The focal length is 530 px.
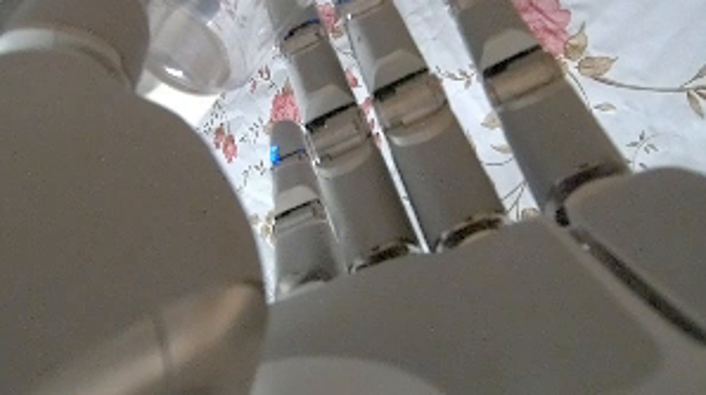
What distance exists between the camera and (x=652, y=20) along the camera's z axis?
0.448 meters

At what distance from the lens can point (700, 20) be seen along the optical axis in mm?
431

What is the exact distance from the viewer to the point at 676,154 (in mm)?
455

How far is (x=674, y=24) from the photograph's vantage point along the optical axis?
441 mm

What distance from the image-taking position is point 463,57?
54.0 cm

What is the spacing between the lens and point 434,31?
556mm

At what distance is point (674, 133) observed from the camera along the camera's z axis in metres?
0.454

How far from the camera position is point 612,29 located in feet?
1.524

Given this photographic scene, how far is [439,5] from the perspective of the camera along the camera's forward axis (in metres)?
0.550
